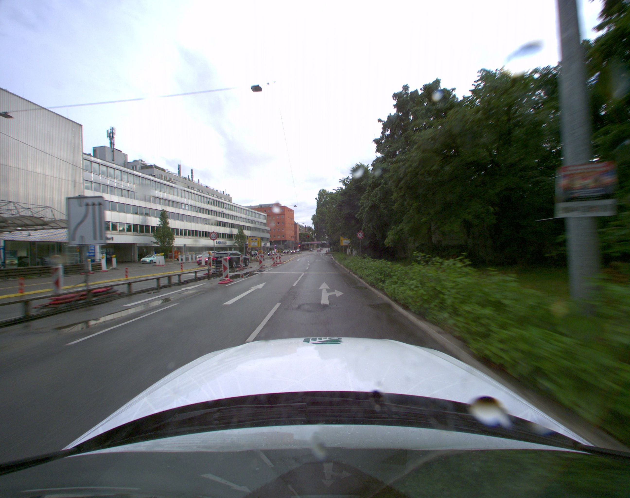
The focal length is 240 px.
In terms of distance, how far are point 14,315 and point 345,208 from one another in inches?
920

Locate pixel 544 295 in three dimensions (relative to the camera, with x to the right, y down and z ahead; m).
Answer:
(2.69, 0.56, 2.83)

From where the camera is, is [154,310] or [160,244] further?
[160,244]

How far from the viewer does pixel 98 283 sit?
13.4 metres

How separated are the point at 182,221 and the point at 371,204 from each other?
2163 inches

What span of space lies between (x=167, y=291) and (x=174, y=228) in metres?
52.3

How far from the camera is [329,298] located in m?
7.45

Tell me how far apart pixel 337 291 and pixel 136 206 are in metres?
51.5

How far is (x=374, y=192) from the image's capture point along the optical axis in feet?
45.3

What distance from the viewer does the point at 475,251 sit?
14.9m

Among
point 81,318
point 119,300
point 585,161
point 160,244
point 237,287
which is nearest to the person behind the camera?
point 585,161

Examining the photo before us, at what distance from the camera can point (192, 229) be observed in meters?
59.0

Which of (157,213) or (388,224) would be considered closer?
(388,224)

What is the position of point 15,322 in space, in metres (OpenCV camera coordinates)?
(-7.13, 1.74, 5.53)

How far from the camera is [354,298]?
7.62 m

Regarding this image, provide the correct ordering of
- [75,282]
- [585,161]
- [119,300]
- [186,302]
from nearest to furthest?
1. [585,161]
2. [186,302]
3. [119,300]
4. [75,282]

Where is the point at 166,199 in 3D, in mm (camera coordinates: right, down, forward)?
(-36385, -11371, 56034)

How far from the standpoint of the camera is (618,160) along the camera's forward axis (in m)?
5.88

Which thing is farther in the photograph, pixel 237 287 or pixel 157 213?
pixel 157 213

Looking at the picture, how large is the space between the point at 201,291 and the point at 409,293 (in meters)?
7.73

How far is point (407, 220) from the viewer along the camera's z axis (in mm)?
10083

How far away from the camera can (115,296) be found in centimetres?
828

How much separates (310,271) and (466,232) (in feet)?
35.2
